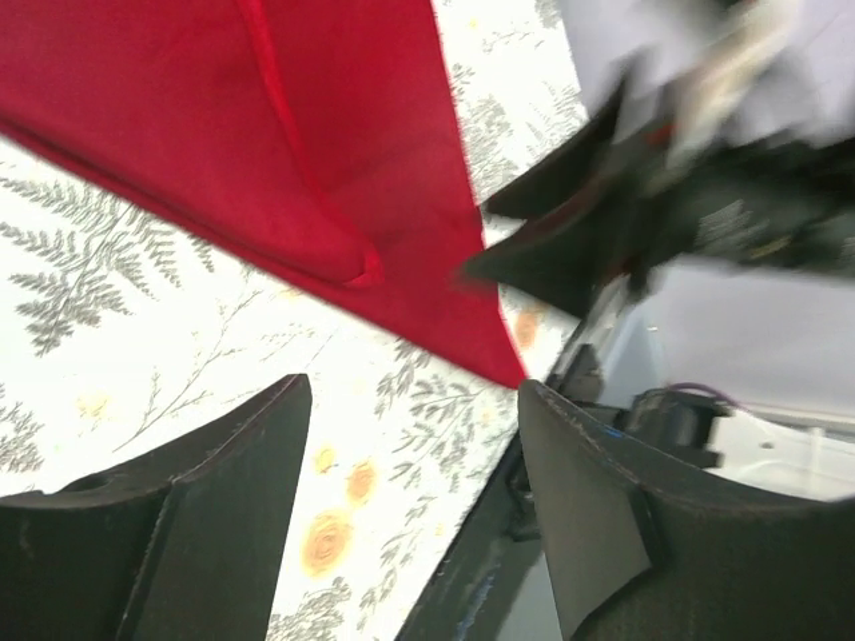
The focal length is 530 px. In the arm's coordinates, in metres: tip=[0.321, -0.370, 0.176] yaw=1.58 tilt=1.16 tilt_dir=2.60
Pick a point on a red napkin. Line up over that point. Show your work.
Red napkin: pixel (286, 127)
Where the gripper would land: (171, 366)
Gap right in the picture ~ 0.056 m
Gap up in the picture ~ 0.128 m
Picture right, in the arm's axes = (cos(yaw), sin(yaw)) = (cos(1.58), sin(1.58)) = (-0.009, 1.000)
Picture up, in the arm's axes = (-sin(yaw), cos(yaw)) = (-1.000, -0.009)
Move = gap right * picture right + gap up * picture up = 0.056 * (-0.009, 1.000) + 0.128 * (-1.000, -0.009) = (-0.129, 0.055) m
Goal = tip + move = (0.321, -0.370) + (-0.129, 0.055) = (0.192, -0.315) m
Distance to move = sqrt((-0.129)**2 + 0.055**2) = 0.140 m
Already lined up (within 0.02 m)? 0.140 >= 0.02, so no
